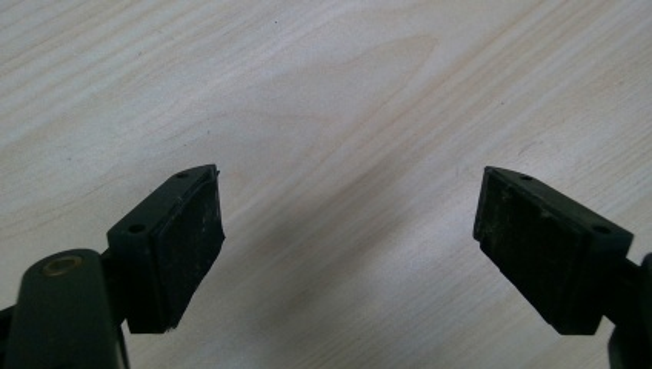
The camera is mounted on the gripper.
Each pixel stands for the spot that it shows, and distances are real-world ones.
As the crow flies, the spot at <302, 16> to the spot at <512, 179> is 9.9 cm.
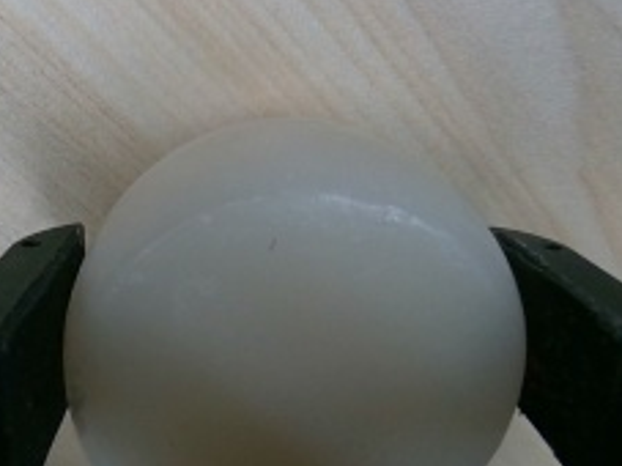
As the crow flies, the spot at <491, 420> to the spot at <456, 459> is 0.7 cm.
